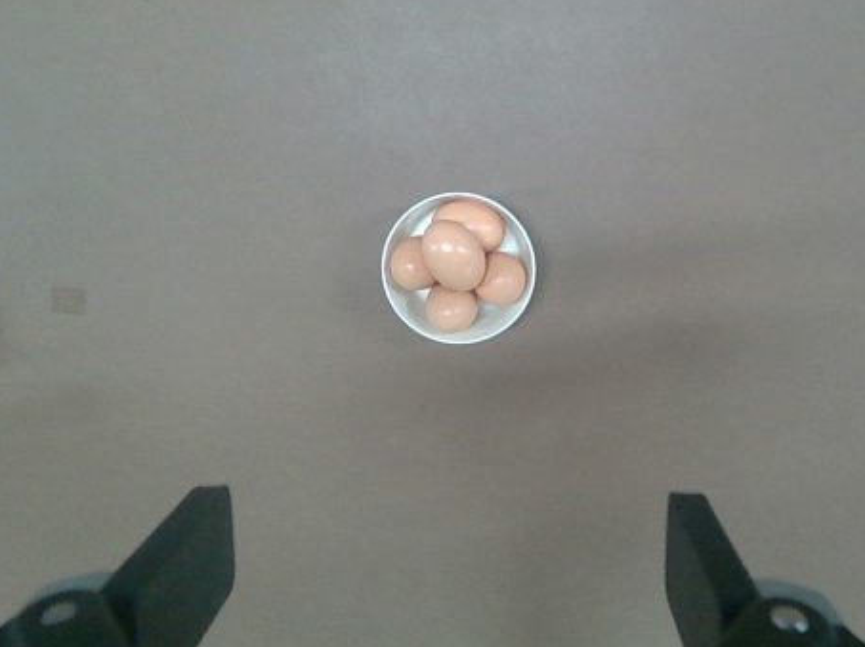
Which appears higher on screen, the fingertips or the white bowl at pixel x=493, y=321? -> The white bowl at pixel x=493, y=321 is higher in the picture.
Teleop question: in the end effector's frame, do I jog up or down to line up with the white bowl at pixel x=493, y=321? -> In gripper coordinates, the vertical direction toward the white bowl at pixel x=493, y=321 is down.
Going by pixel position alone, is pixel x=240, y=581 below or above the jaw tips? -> Pixel x=240, y=581 appears below the jaw tips in the image.
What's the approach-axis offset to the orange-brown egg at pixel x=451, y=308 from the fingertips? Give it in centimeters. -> To be level with the orange-brown egg at pixel x=451, y=308, the gripper must still advance 40.3 cm.
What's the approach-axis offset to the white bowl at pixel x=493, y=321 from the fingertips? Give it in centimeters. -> To be level with the white bowl at pixel x=493, y=321, the gripper must still advance 41.6 cm.
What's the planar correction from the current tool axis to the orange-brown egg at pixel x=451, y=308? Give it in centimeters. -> The alignment correction needed for the orange-brown egg at pixel x=451, y=308 in gripper coordinates is 2.6 cm left and 4.0 cm down.
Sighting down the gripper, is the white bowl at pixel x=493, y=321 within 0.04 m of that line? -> no
